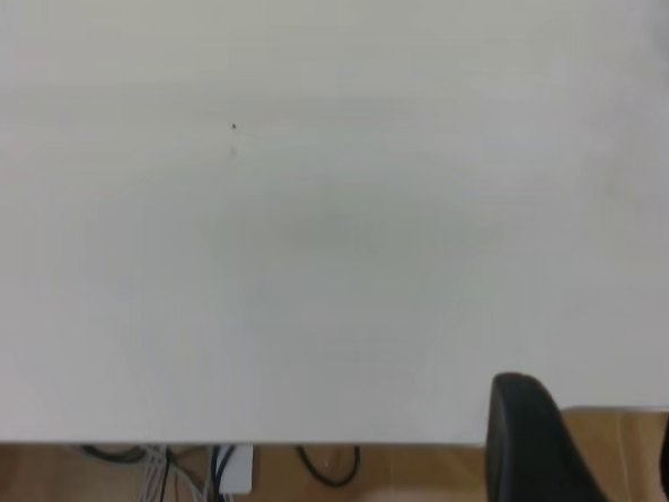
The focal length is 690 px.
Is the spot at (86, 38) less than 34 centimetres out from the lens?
no
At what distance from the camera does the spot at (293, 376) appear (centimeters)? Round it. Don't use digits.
forty-six centimetres
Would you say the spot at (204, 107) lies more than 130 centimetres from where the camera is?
no
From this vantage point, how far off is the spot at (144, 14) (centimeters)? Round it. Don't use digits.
fifty-seven centimetres
